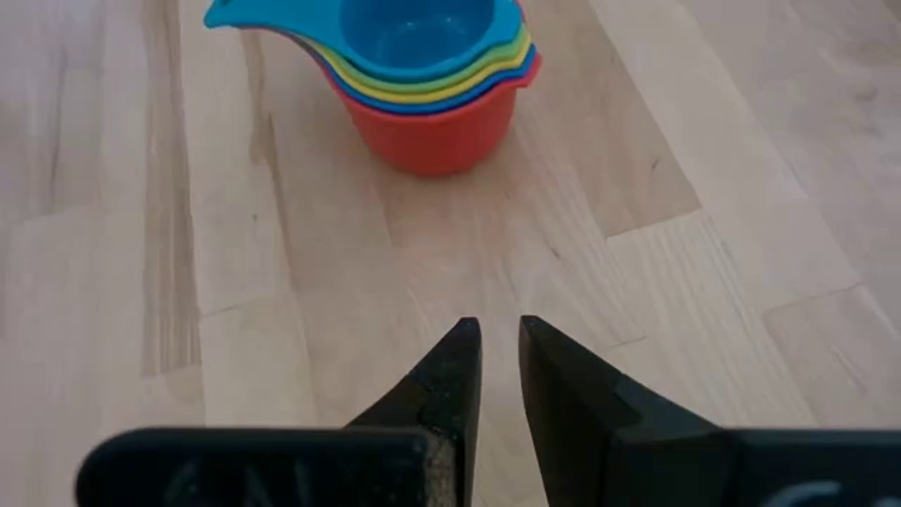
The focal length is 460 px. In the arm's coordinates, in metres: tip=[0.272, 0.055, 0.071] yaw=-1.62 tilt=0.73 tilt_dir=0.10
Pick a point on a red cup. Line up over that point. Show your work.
Red cup: pixel (432, 145)
Where the gripper would land: (507, 376)
Offset right in the image: about -0.025 m
Offset up in the image: about 0.089 m
Image right, in the arm's axes = (cos(yaw), sin(yaw)) = (cos(-1.62), sin(-1.62)) = (-0.049, -0.999)
Image up, in the arm's axes = (-sin(yaw), cos(yaw)) = (0.999, -0.049)
Move = offset right * image right + offset up * image up = -0.025 * (-0.049, -0.999) + 0.089 * (0.999, -0.049) = (0.090, 0.021) m
Target = tip + move = (0.272, 0.055) + (0.090, 0.021) = (0.362, 0.076) m
Length of the move = sqrt(0.090^2 + 0.021^2) = 0.092 m
Lined up already (within 0.02 m)? 0.092 >= 0.02, so no
